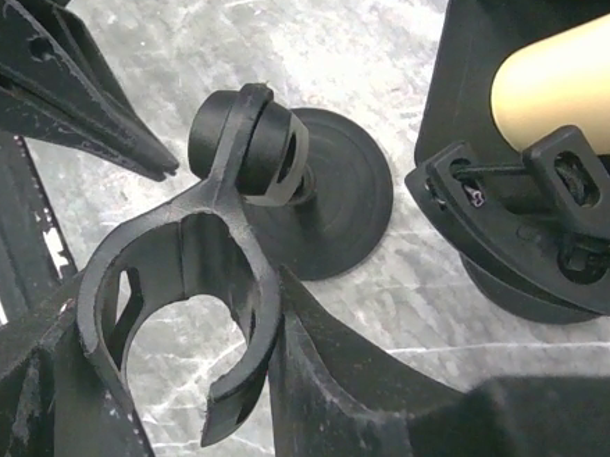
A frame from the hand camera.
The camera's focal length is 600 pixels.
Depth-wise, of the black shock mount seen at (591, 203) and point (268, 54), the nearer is the black shock mount seen at (591, 203).
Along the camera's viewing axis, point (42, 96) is 195 mm out.
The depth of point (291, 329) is 100 mm.
